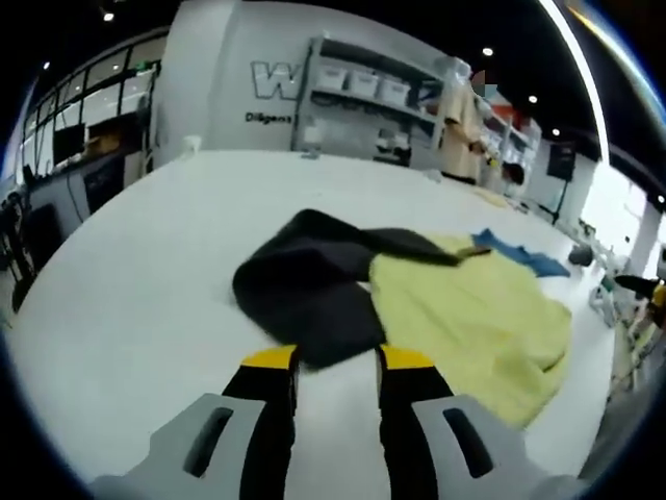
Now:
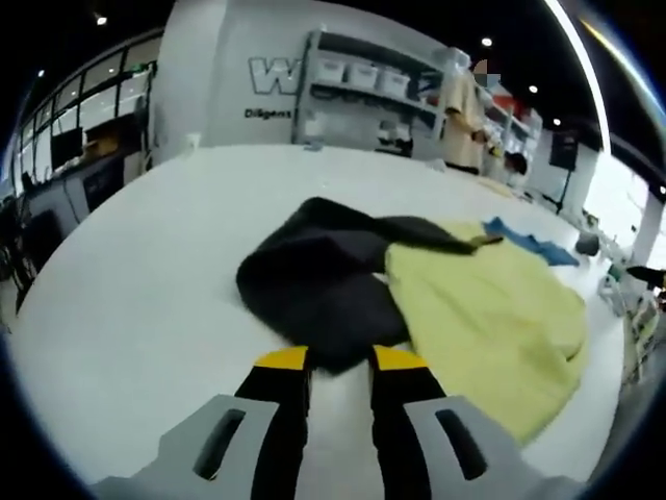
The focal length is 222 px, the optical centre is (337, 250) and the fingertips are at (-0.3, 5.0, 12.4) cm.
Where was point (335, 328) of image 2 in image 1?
[319, 332]
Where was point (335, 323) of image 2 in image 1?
[320, 327]
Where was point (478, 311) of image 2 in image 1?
[456, 322]
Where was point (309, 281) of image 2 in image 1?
[298, 289]
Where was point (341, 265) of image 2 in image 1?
[327, 274]
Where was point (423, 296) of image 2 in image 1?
[403, 306]
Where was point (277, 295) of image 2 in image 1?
[268, 300]
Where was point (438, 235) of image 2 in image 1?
[424, 248]
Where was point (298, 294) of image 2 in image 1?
[287, 300]
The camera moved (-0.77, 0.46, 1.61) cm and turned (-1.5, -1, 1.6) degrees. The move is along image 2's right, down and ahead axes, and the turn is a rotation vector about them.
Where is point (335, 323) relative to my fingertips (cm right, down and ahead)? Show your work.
Same point in image 1: (320, 327)
Lens distortion: too large to triangulate
Estimated depth ≈ 13.8 cm
Right of the camera ≈ -0.1 cm
Down from the camera ≈ 4.7 cm
Offset = (right, down, depth) − fingertips = (-0.1, 4.7, 13.8) − (-0.3, 5.0, 12.4) = (0.2, -0.3, 1.4) cm
Between the fingers? maybe
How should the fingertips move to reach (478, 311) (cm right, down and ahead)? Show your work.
Same point in image 1: (456, 322)
Lens distortion: too large to triangulate
Estimated depth ≈ 16.1 cm
Right of the camera ≈ 12.3 cm
Down from the camera ≈ 5.4 cm
Offset = (right, down, depth) − fingertips = (12.3, 5.4, 16.1) − (-0.3, 5.0, 12.4) = (12.6, 0.4, 3.7) cm
Between the fingers? no
